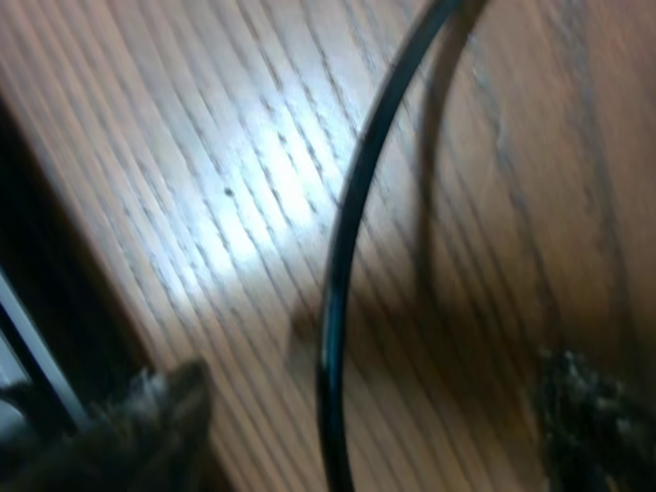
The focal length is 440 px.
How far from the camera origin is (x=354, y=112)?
0.09 metres

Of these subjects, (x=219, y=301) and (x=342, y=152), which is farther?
(x=219, y=301)

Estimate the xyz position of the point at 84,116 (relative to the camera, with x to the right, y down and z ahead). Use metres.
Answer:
(-0.062, -0.033, 0.117)

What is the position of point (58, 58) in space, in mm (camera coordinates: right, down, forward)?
(-67, -47, 115)

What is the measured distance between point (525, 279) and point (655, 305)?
0.03 meters

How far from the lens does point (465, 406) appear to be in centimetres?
10.2

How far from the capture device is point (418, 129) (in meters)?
0.09

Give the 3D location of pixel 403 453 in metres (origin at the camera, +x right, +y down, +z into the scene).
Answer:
(0.019, 0.053, 0.111)

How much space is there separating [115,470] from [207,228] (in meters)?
0.06

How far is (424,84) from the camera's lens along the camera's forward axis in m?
0.09

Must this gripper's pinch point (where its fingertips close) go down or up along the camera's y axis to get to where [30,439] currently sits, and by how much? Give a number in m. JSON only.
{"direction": "down", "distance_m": 0.018}

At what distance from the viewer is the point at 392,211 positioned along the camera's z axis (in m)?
0.10

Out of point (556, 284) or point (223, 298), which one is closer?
point (556, 284)

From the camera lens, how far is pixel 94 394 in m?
0.13

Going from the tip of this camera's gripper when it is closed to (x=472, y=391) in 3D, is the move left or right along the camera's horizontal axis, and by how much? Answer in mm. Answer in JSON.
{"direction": "right", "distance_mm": 26}

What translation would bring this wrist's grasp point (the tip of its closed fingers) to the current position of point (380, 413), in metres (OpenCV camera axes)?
(0.006, 0.008, 0.016)

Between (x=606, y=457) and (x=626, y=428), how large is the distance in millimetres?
10

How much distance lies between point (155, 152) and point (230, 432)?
0.08m

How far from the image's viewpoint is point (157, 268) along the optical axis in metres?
0.12

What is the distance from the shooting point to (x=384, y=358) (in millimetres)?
106

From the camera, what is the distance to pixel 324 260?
10.5cm

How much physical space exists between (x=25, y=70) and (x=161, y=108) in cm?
4.2

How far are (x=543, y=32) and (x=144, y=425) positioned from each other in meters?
0.10

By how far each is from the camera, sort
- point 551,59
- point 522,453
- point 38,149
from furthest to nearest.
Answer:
1. point 38,149
2. point 522,453
3. point 551,59

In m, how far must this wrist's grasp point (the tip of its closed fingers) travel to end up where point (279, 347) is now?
0.03

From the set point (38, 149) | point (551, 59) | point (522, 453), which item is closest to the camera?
point (551, 59)

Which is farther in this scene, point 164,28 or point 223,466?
point 223,466
